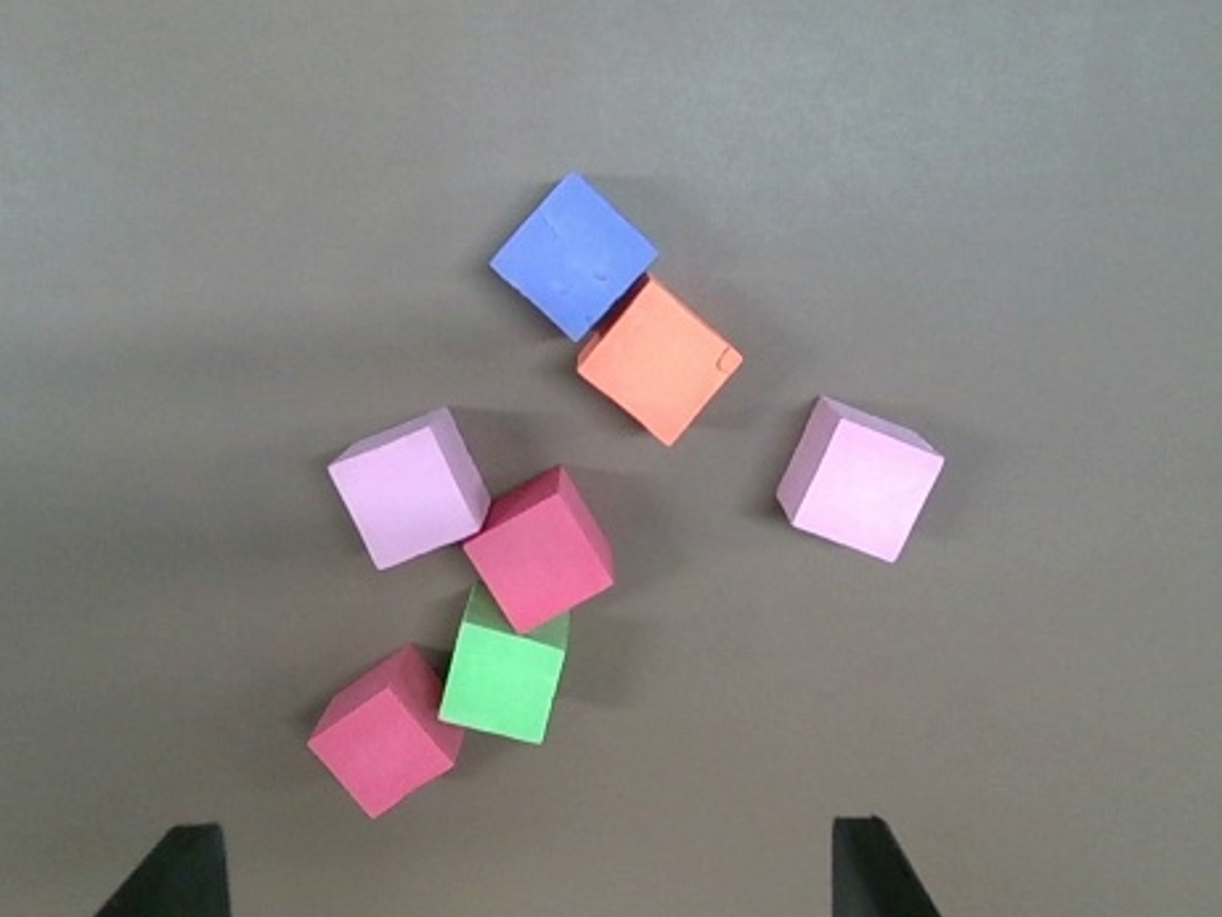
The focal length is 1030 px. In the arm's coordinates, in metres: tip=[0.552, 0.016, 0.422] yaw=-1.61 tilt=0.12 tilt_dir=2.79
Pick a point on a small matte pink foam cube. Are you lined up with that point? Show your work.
Small matte pink foam cube: pixel (862, 473)
Going straight down, the gripper lands at: (601, 392)
Error right in the image ≈ 0.135 m
Error up in the image ≈ -0.034 m
Image right, in the arm's axes = (cos(yaw), sin(yaw)) = (cos(-1.61), sin(-1.61)) = (-0.039, -0.999)
Image up, in the arm's axes = (-sin(yaw), cos(yaw)) = (0.999, -0.039)
Move = error right × image right + error up × image up = 0.135 × (-0.039, -0.999) + (-0.034) × (0.999, -0.039) = (-0.039, -0.134) m
Goal = tip + move = (0.552, 0.016) + (-0.039, -0.134) = (0.513, -0.118) m
Length of the move = √((-0.039)² + (-0.134)²) = 0.140 m
Lined up (within 0.02 m)? 0.140 ≥ 0.02, so no
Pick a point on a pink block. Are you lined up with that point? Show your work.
Pink block: pixel (536, 552)
Going straight down, the gripper lands at: (601, 392)
Error right in the image ≈ -0.034 m
Error up in the image ≈ -0.075 m
Image right, in the arm's axes = (cos(yaw), sin(yaw)) = (cos(-1.61), sin(-1.61)) = (-0.039, -0.999)
Image up, in the arm's axes = (-sin(yaw), cos(yaw)) = (0.999, -0.039)
Move = error right × image right + error up × image up = -0.034 × (-0.039, -0.999) + (-0.075) × (0.999, -0.039) = (-0.074, 0.037) m
Goal = tip + move = (0.552, 0.016) + (-0.074, 0.037) = (0.478, 0.053) m
Length of the move = √((-0.074)² + 0.037²) = 0.083 m
Lined up (within 0.02 m)? 0.083 ≥ 0.02, so no
